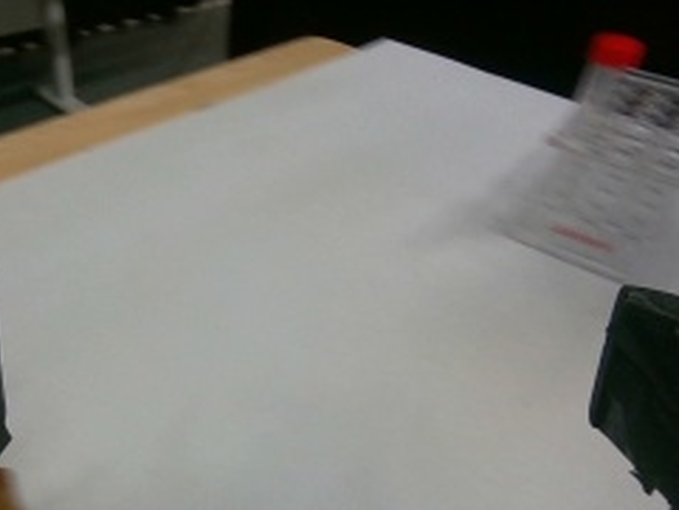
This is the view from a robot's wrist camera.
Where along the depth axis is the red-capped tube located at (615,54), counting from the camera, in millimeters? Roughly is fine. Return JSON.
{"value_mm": 352}
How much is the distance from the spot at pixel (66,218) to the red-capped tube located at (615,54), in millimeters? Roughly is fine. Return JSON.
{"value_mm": 326}
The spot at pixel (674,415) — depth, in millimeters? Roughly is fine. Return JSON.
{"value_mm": 80}
